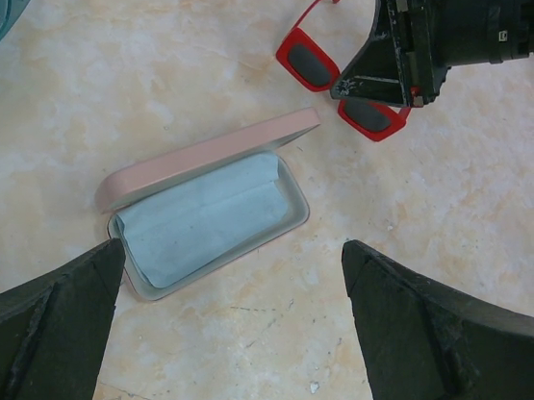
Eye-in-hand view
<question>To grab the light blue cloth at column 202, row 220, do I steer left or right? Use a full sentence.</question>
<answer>The lateral correction needed for the light blue cloth at column 202, row 220 is to the left.</answer>
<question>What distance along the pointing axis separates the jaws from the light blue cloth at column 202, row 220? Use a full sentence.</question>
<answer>Measured along the approach axis, the fingertips are short of the light blue cloth at column 202, row 220 by 0.099 m.</answer>
